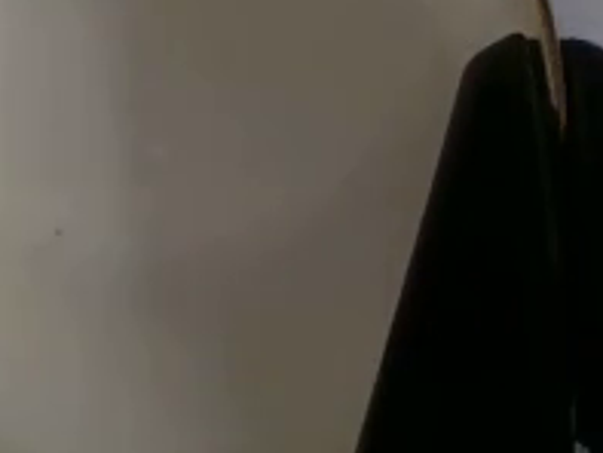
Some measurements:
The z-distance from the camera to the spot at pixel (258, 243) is 159mm.
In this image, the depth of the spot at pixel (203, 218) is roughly 162mm.
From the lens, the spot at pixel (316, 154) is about 153mm away.
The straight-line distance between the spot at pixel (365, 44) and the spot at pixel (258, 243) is 35mm.
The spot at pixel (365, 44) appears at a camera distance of 147mm.
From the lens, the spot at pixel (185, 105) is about 160mm away.
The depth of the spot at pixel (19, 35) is 167mm.
